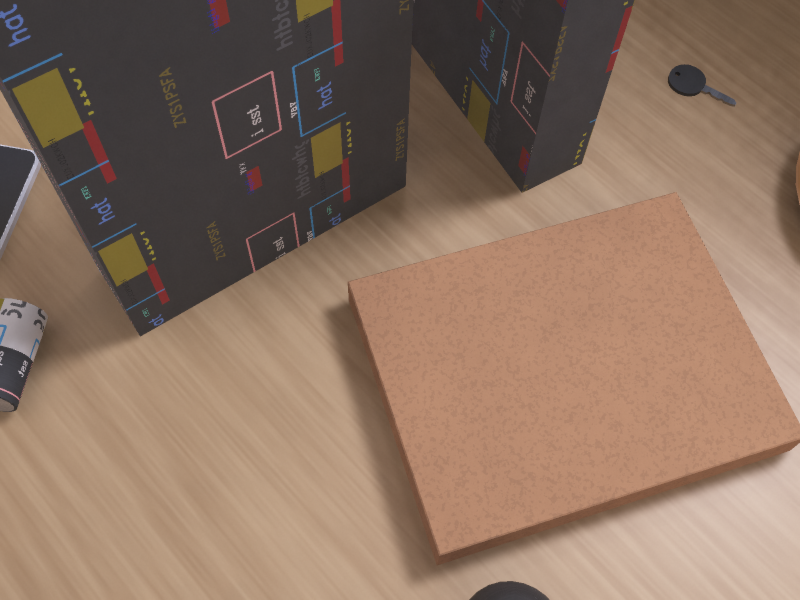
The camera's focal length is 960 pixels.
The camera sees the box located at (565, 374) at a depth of 56.7 centimeters.
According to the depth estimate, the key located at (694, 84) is 69.8 centimeters from the camera.
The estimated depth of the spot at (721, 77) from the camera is 70.5 centimeters.
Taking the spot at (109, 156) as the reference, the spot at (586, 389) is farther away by 10.8 centimeters.
